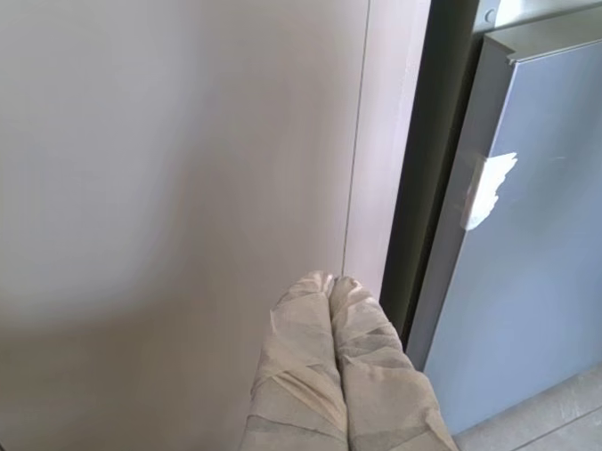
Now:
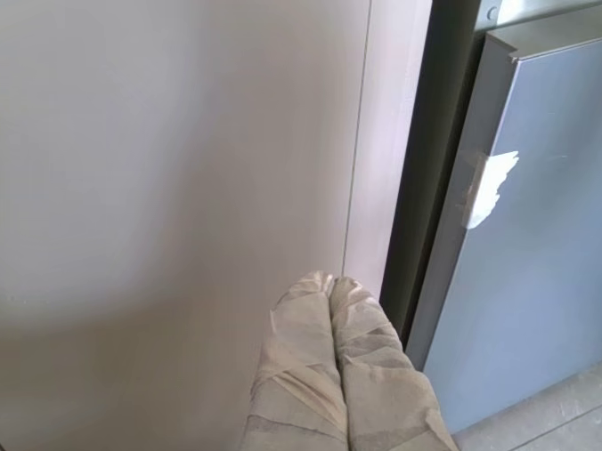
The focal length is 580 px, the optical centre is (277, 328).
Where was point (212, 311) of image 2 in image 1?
[212, 313]
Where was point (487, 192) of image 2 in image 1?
[486, 193]
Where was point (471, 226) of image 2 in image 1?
[470, 227]
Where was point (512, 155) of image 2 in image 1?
[510, 156]
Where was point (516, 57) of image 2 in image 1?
[513, 59]
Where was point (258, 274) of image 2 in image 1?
[258, 275]
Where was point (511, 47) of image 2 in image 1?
[509, 49]
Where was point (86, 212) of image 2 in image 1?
[86, 213]
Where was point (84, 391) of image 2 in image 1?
[84, 393]
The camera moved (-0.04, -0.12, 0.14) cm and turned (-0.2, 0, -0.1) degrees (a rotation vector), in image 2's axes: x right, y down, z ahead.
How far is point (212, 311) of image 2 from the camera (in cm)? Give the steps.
Same point in image 1: (212, 313)
Lens distortion: small
Corrected for the turn = (212, 313) rotated by (0.2, 0, 0.1) degrees = (212, 311)
Shift in x = 212 − 212 = 0 px, too small to triangulate
Estimated depth ≈ 63.3 cm
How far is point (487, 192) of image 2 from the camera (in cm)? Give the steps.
Same point in image 1: (486, 193)
Lens distortion: small
Corrected for the turn = (486, 193) rotated by (0.2, 0, 0.1) degrees = (486, 191)
Shift in x = 486 − 487 = -1 px, too small to triangulate
Estimated depth ≈ 59.2 cm
